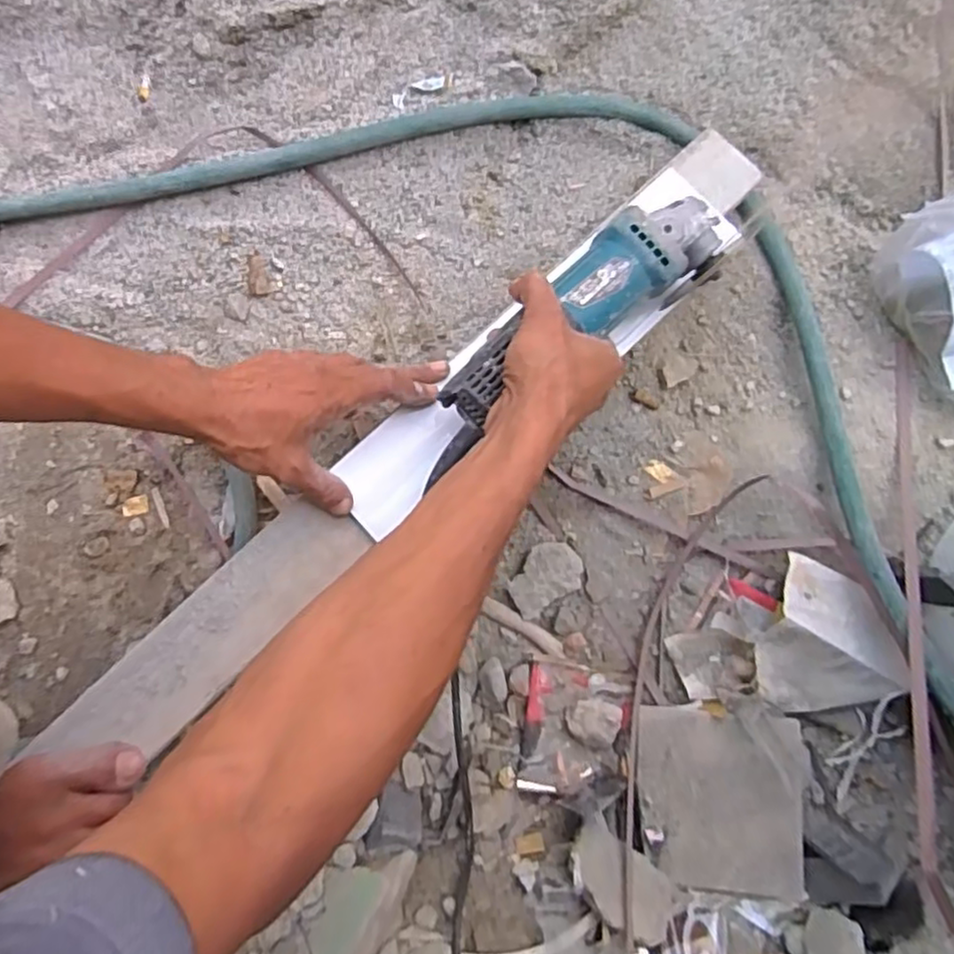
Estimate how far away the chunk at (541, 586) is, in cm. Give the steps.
Edges: (514, 606), (578, 554)
Real size ≈ 7.3 cm
Size in pixels = √((578 − 514)² + (606 − 554)²) = 82 px
Focal length ≈ 690 px
Distance from the camera = focal length × real size / size in pixels = 690 × 7.3 / 82 = 61.4 cm
